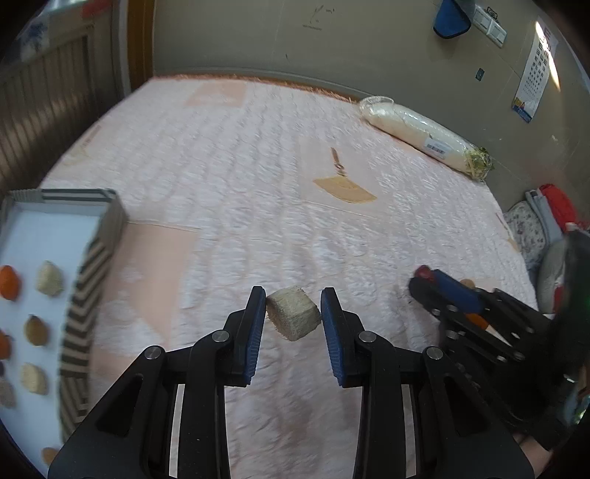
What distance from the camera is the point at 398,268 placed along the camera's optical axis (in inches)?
7.90

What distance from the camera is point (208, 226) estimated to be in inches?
7.22

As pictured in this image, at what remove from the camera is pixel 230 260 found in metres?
0.170

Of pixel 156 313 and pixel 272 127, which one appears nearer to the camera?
pixel 156 313

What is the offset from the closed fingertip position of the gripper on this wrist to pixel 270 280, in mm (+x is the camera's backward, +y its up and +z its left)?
(-38, 5, 16)

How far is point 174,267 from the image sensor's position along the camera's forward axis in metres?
0.156

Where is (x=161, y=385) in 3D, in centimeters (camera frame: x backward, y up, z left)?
(-5.3, -4.7, 4.2)

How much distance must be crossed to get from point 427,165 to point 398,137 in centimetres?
7.7

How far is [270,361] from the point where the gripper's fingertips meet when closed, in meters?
0.048

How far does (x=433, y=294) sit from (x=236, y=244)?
15.8cm

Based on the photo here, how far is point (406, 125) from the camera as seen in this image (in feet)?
1.085

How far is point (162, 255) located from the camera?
0.159m

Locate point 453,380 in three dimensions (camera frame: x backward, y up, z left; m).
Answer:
(-0.049, -0.046, -0.053)

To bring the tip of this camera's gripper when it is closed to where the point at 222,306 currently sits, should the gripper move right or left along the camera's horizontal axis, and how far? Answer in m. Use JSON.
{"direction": "left", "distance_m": 0.048}

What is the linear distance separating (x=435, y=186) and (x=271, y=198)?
0.900 ft

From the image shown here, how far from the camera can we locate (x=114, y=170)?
0.197 meters

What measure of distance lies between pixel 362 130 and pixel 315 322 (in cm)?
35.6

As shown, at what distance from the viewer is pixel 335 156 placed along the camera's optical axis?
284 millimetres

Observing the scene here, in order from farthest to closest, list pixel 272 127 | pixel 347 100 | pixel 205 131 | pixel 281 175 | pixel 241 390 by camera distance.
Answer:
pixel 347 100 → pixel 272 127 → pixel 205 131 → pixel 281 175 → pixel 241 390

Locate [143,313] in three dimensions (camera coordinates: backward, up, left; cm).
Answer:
(-13.1, -5.2, 10.6)

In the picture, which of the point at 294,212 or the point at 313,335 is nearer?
the point at 313,335

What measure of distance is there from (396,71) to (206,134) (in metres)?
0.593

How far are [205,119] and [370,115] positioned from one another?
0.284 meters

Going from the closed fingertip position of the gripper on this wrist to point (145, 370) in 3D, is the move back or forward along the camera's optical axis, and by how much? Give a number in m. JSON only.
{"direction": "back", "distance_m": 0.076}

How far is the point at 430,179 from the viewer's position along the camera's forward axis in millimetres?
318

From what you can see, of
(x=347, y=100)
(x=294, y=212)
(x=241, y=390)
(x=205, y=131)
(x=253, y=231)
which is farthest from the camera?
(x=347, y=100)
